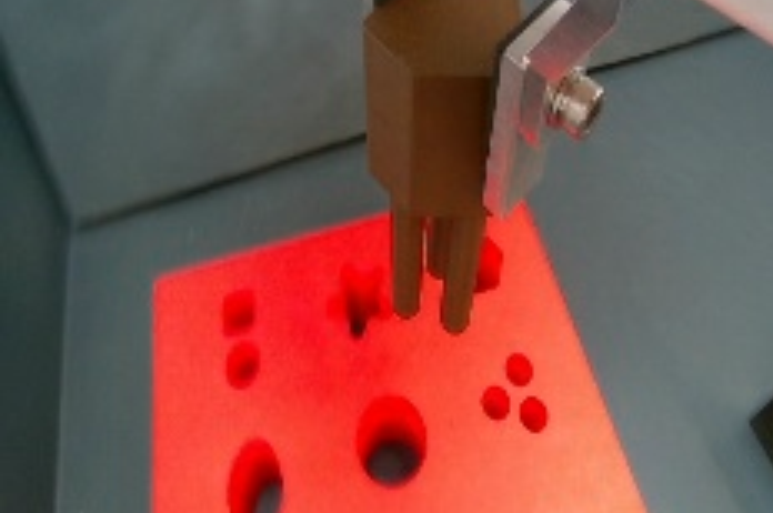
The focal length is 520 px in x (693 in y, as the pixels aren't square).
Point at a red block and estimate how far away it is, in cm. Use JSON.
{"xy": [288, 368], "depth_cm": 28.1}
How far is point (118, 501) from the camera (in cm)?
29.4
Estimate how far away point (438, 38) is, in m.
0.13
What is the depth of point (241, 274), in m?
0.31
